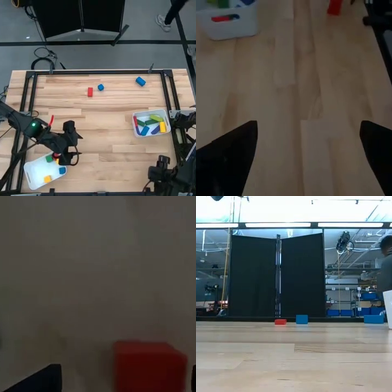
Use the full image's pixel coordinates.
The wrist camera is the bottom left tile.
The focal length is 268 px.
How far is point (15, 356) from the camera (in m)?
0.14
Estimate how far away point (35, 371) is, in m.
0.14
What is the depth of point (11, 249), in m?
0.14
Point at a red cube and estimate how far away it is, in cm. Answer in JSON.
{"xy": [148, 379], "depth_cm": 12.1}
